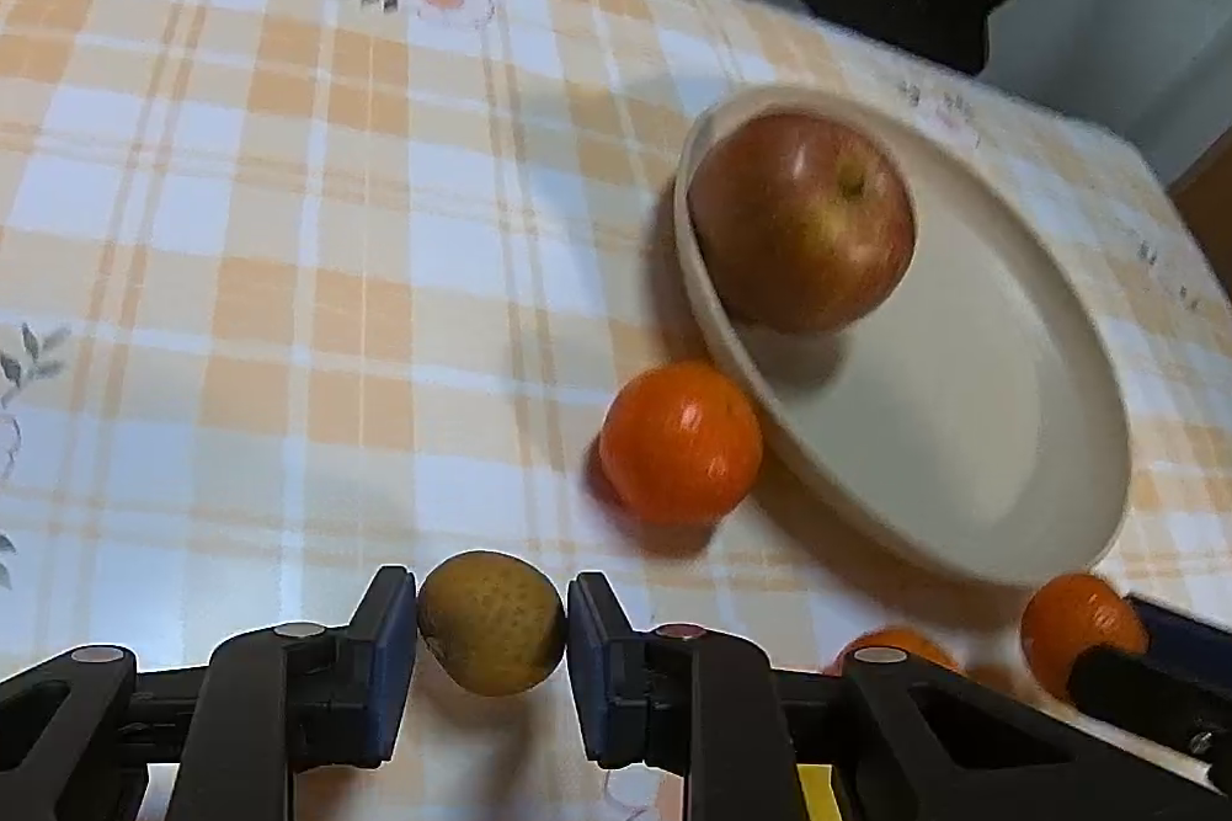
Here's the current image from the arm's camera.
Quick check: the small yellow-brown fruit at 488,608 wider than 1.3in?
nope
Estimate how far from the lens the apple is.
roughly 8.8in
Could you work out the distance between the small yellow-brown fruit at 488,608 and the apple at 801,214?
roughly 5.3in
